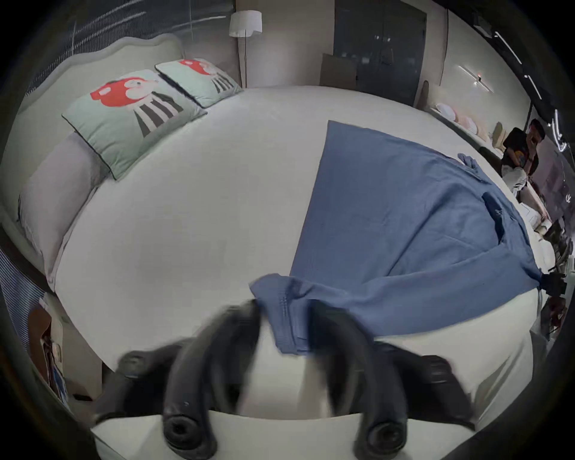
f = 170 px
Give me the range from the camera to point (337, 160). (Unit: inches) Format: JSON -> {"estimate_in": 10.1}
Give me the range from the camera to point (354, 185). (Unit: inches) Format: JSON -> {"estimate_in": 9.2}
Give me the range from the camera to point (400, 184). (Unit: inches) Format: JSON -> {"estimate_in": 9.5}
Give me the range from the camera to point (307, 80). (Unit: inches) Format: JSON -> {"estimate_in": 71.2}
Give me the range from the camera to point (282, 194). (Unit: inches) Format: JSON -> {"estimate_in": 8.2}
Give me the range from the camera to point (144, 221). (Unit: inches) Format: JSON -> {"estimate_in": 7.3}
